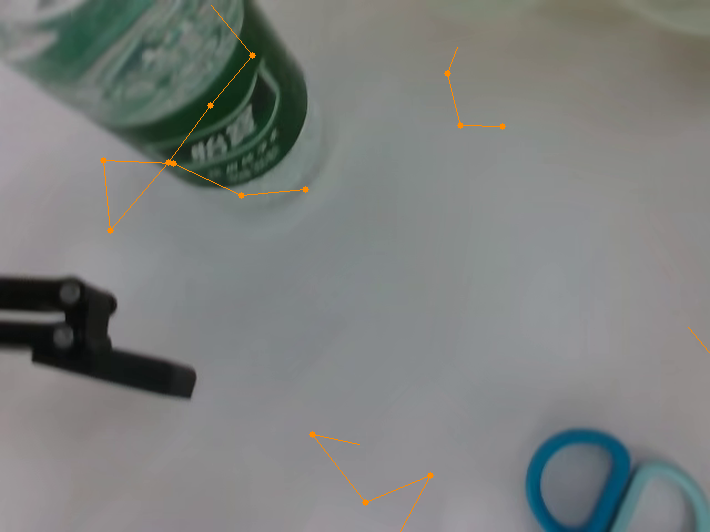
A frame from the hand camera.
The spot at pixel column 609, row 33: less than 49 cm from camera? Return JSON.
{"result": true}
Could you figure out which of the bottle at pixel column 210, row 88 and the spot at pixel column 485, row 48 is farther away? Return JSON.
{"result": "spot at pixel column 485, row 48"}
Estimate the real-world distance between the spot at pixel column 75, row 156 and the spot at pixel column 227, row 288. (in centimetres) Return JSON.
{"result_cm": 8.9}
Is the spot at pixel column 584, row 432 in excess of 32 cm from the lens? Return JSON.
{"result": false}
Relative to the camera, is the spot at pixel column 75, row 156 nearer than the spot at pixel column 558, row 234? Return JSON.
{"result": false}
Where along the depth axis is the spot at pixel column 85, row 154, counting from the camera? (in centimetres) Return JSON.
{"result_cm": 27.2}
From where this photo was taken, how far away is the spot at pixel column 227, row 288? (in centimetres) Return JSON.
{"result_cm": 24.5}
